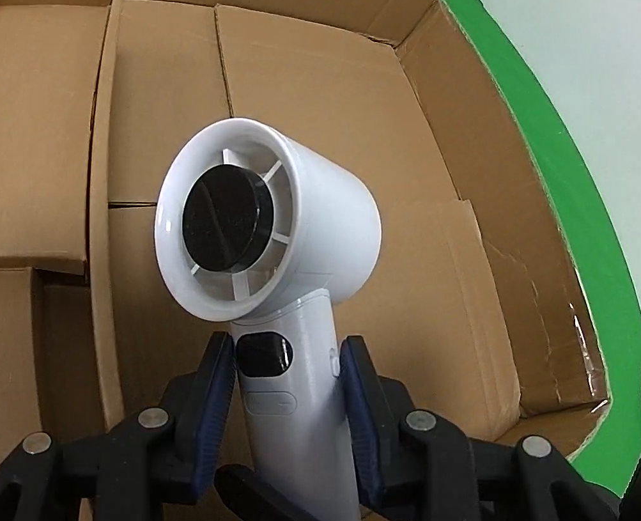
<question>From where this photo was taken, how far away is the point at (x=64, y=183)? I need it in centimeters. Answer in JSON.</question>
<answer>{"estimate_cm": 10.8}</answer>
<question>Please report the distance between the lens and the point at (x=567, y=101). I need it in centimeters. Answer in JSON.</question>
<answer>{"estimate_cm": 55.4}</answer>
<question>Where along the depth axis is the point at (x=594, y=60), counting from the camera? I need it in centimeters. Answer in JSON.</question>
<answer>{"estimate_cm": 48.6}</answer>
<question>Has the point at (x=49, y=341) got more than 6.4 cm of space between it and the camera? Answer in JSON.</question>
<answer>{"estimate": true}</answer>
